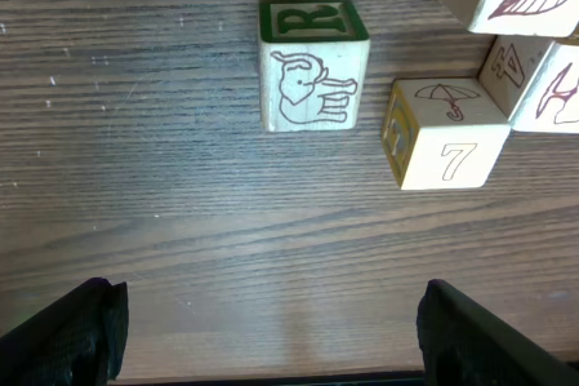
In the end effector's frame, what displacement reaches the umbrella at x=435, y=93? Roughly is fine. Write numbers in words.
right six centimetres, up three centimetres, forward seven centimetres
where's the elephant cube at x=315, y=41 from the tool tip, lateral vertical and depth
Roughly is fine. Write numbers in words.
right two centimetres, up five centimetres, forward four centimetres
